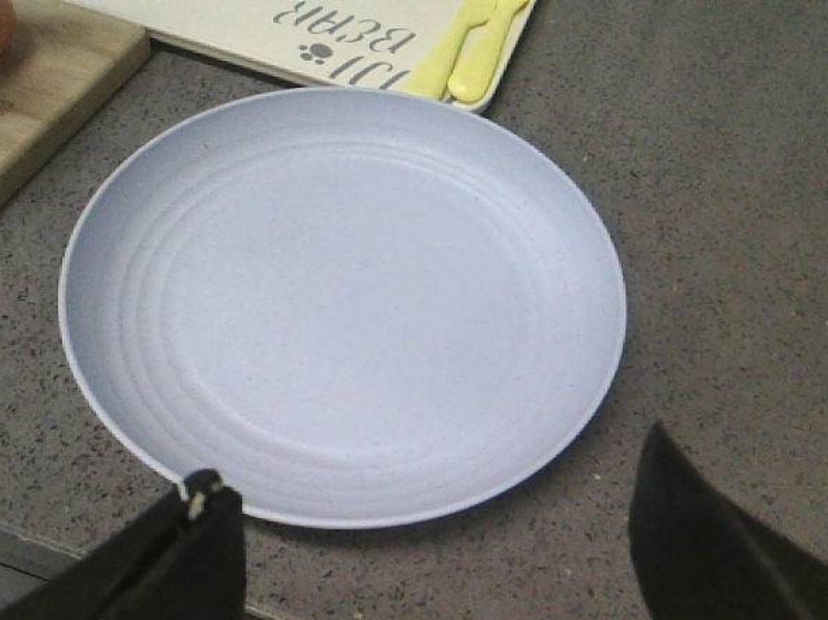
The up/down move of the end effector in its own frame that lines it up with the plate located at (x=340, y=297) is 2.8 centimetres down.
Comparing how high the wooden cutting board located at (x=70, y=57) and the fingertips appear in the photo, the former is higher.
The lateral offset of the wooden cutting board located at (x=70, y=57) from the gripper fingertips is 18.9 centimetres to the left.
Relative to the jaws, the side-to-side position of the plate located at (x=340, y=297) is 4.0 centimetres to the left.
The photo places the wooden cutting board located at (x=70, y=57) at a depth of 37.1 centimetres.
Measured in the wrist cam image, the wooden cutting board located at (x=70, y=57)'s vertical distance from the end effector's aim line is 7.2 centimetres up.
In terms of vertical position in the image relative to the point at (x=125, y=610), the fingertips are further up.
